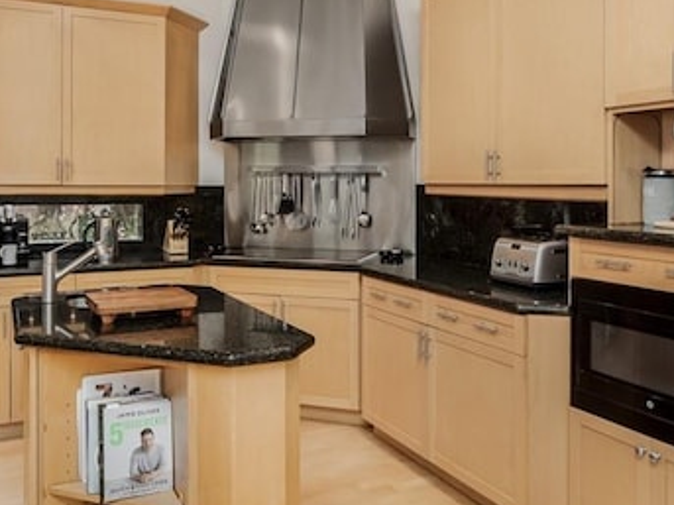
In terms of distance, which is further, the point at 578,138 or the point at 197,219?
the point at 197,219

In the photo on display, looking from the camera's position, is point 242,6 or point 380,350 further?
point 242,6

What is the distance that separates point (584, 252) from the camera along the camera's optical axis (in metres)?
2.60

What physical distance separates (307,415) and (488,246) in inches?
56.2

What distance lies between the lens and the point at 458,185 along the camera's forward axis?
12.1 feet

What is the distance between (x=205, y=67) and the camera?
492 centimetres

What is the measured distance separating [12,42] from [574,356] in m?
3.35

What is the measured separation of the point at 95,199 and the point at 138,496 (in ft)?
9.83

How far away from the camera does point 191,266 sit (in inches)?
170

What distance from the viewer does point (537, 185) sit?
10.5ft

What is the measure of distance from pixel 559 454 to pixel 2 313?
112 inches

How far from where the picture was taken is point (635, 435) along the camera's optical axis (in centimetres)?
241

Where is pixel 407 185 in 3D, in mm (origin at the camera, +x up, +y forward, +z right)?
(411, 4556, 436)

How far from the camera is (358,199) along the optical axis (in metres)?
4.68

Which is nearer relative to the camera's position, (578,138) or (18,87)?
(578,138)

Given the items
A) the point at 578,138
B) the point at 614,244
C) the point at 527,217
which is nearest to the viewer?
the point at 614,244

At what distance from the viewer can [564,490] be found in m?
2.72

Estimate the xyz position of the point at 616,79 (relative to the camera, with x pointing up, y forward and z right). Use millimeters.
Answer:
(647, 2775, 1044)

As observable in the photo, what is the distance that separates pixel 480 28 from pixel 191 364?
233 centimetres

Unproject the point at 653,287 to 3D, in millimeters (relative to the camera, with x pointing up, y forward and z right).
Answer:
(-112, 2329, 994)

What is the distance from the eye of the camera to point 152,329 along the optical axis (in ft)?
6.96

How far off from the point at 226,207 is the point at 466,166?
1916mm

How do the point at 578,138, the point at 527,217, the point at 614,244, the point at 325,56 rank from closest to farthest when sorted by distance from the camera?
the point at 614,244, the point at 578,138, the point at 527,217, the point at 325,56
